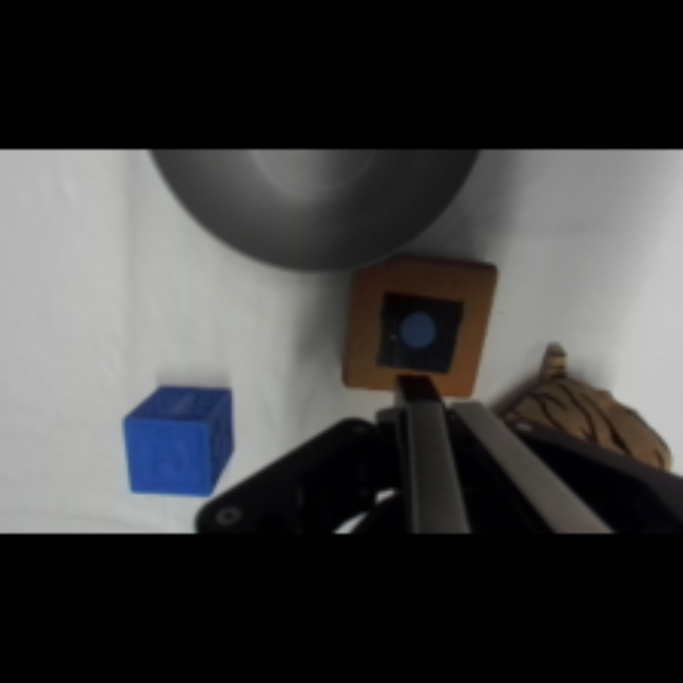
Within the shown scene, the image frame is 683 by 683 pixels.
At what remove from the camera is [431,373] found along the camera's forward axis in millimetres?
250

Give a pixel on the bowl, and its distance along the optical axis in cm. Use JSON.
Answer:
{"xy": [312, 205], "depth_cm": 25.0}

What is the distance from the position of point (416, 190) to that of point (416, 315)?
76 millimetres

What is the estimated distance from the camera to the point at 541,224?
0.259 m

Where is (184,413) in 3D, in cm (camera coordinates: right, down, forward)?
(-11.0, 4.7, 25.6)

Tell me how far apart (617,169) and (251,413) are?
31.6 cm

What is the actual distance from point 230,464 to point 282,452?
4.5 centimetres

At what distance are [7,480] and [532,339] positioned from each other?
1.465 feet

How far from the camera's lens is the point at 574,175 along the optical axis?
250 mm

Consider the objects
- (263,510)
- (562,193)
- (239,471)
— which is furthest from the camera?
(239,471)

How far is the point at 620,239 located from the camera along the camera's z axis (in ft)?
0.858

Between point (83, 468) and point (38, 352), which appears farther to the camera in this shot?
point (83, 468)

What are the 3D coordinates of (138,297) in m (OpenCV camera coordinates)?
(-0.151, -0.036, 0.272)

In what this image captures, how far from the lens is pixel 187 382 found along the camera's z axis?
0.951ft

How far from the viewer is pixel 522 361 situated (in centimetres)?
28.5

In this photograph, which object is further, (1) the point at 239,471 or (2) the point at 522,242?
(1) the point at 239,471

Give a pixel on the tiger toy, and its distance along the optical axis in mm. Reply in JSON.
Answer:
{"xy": [586, 422], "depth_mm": 242}

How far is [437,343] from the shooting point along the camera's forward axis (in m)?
0.243

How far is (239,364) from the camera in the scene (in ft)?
0.937

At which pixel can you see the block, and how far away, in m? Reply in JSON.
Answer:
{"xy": [419, 327], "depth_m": 0.240}
